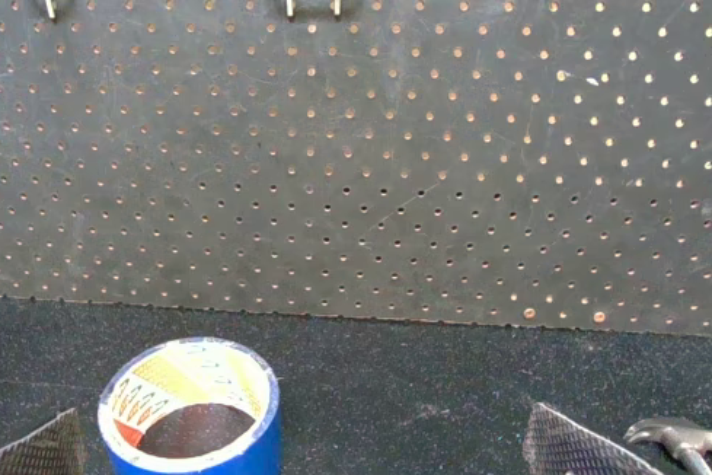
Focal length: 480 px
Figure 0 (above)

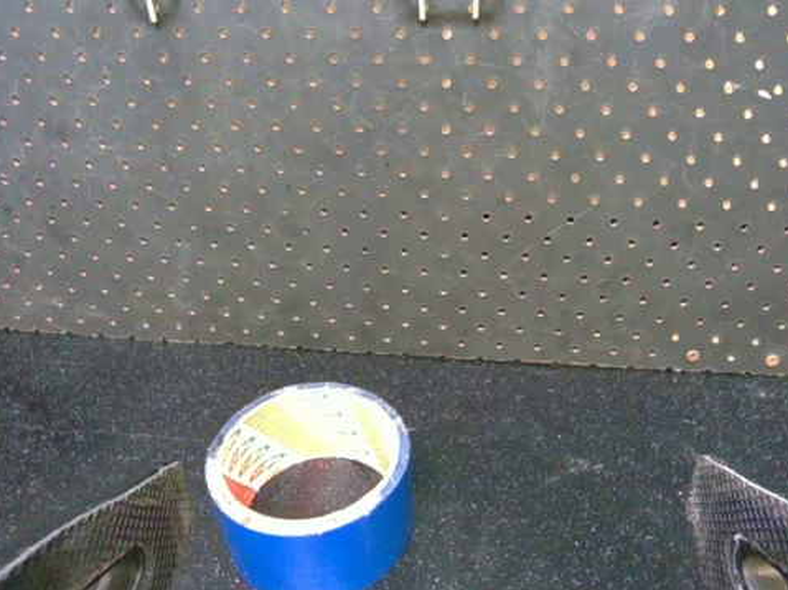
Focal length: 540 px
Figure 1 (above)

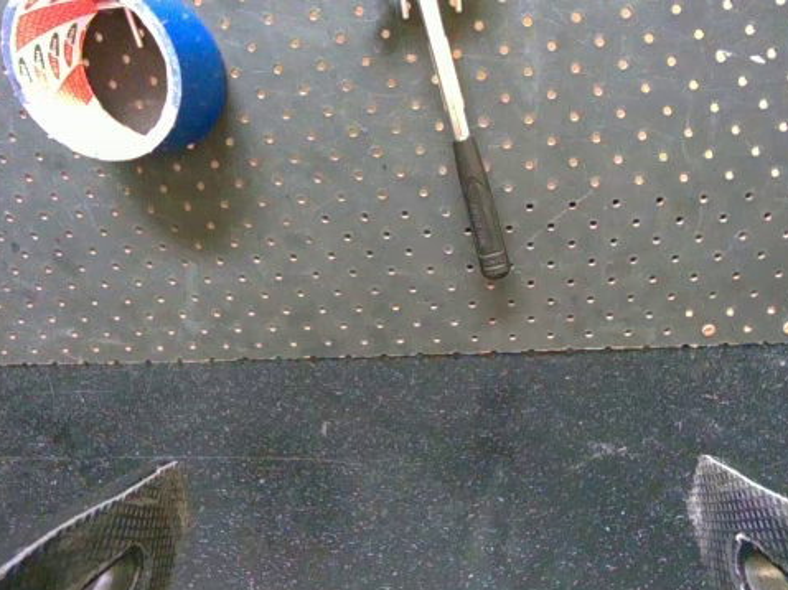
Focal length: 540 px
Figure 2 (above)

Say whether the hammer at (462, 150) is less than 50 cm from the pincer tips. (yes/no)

Yes.

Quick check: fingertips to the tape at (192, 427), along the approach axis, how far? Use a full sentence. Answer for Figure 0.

The along-axis distance from the fingertips to the tape at (192, 427) works out to 10.0 cm.

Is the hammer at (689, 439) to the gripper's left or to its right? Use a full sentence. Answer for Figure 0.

With the gripper as reference, the hammer at (689, 439) sits to the right.

